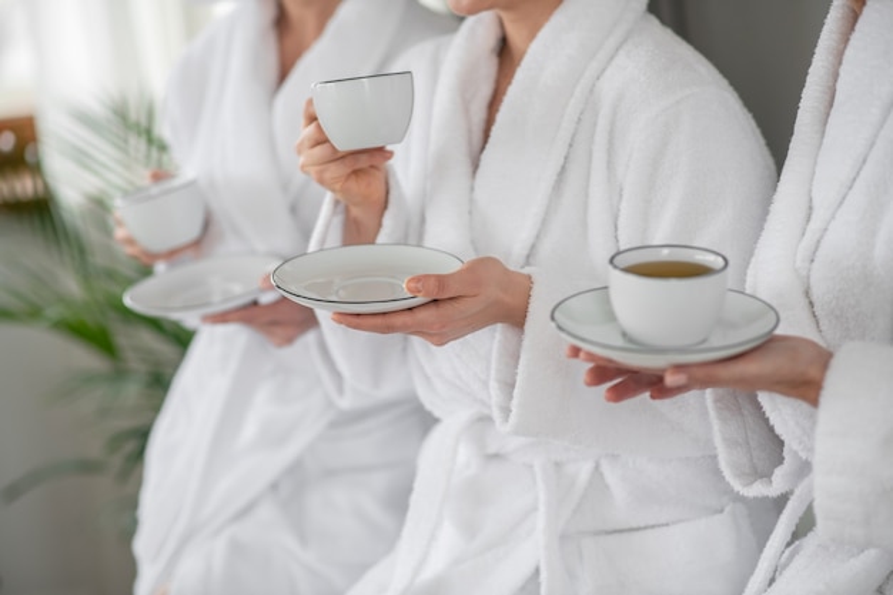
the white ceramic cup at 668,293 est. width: 7.9 centimetres
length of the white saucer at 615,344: 14.9 centimetres
